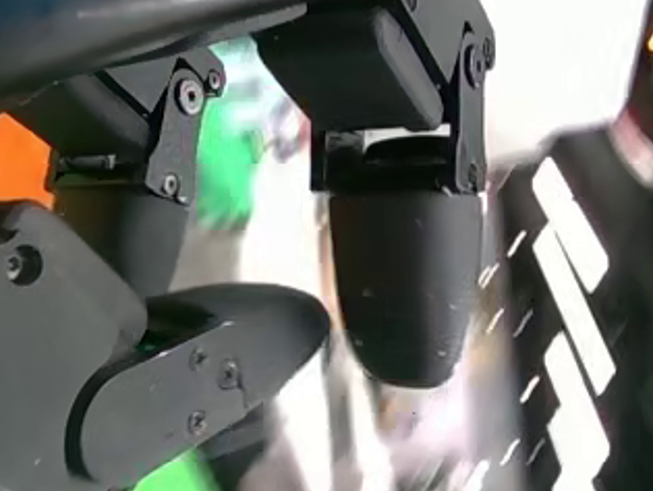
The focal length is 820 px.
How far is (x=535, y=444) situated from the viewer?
5527 mm

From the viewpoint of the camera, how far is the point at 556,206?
5.07 metres

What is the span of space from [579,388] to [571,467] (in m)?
0.60

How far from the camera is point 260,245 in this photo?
128.5 centimetres

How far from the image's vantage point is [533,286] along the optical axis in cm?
523.0

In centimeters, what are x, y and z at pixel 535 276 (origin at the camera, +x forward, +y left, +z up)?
(520.7, -136.7, -19.9)

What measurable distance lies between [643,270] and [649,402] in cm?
101.4

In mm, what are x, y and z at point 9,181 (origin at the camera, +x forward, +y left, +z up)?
(463, 178, 37)

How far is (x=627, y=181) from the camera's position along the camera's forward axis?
16.762ft

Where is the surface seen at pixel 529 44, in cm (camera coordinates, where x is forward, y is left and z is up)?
(217.4, -56.3, 55.6)

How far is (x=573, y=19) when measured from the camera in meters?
2.12

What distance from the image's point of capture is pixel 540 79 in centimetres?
230.5

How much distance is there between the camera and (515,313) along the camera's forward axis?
17.296ft

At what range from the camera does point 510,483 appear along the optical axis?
5544mm
